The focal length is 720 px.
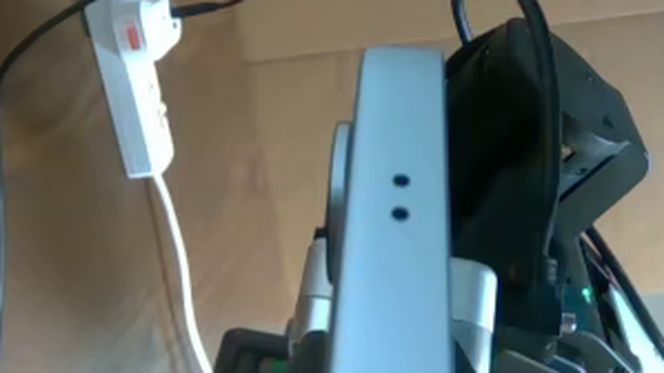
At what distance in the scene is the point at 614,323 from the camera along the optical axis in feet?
1.051

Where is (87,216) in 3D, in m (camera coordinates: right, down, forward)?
(-0.179, 0.021, 0.544)

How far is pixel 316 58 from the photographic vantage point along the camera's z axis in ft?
3.276

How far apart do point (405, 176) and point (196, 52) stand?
0.748m

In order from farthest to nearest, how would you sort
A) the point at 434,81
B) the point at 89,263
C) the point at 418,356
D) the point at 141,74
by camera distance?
the point at 141,74 > the point at 89,263 > the point at 434,81 > the point at 418,356

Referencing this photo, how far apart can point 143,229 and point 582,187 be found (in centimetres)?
46.3

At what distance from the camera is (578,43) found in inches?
36.08

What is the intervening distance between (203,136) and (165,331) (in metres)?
0.235

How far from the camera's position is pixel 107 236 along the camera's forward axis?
569mm

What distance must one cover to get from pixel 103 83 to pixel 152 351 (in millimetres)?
230

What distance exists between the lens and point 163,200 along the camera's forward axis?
0.657 metres

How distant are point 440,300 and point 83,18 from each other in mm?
536

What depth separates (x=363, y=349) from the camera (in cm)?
7.7

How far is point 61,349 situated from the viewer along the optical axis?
495mm

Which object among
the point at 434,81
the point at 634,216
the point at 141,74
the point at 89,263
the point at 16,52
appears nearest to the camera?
the point at 434,81

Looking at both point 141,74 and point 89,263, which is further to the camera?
point 141,74

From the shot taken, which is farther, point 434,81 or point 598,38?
point 598,38

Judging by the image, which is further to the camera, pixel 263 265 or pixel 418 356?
pixel 263 265

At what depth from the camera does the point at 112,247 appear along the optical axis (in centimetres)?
57.5

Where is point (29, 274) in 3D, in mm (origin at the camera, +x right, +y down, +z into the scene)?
(-188, 54, 466)

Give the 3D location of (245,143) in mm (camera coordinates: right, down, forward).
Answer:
(-114, -59, 969)

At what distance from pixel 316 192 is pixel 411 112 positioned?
97.4 centimetres

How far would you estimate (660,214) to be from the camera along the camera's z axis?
98.3 cm
